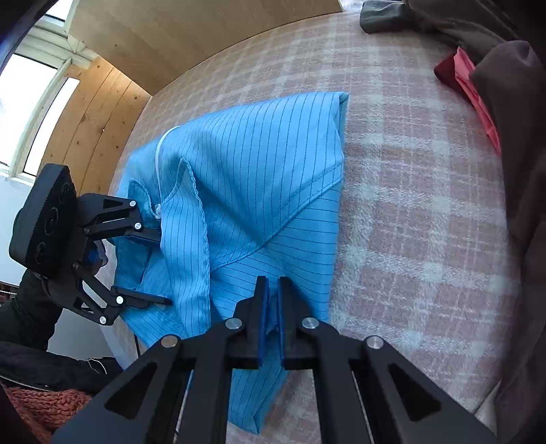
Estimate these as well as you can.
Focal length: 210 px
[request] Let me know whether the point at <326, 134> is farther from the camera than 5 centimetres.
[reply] yes
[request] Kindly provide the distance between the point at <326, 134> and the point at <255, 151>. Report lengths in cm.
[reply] around 4.0 centimetres
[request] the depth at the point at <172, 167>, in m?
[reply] around 0.151 metres
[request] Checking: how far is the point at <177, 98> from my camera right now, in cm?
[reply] around 34.2 centimetres
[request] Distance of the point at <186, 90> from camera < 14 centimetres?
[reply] no
